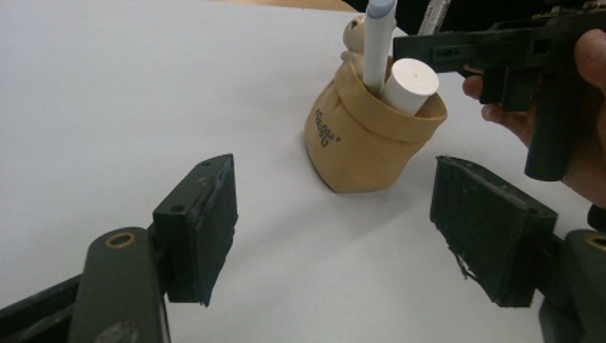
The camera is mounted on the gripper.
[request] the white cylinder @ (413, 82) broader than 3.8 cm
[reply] Nope
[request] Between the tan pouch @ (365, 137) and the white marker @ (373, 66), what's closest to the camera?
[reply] white marker
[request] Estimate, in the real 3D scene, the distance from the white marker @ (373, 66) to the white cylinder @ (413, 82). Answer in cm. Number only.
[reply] 2.3
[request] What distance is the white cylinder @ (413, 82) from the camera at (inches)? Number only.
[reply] 6.4
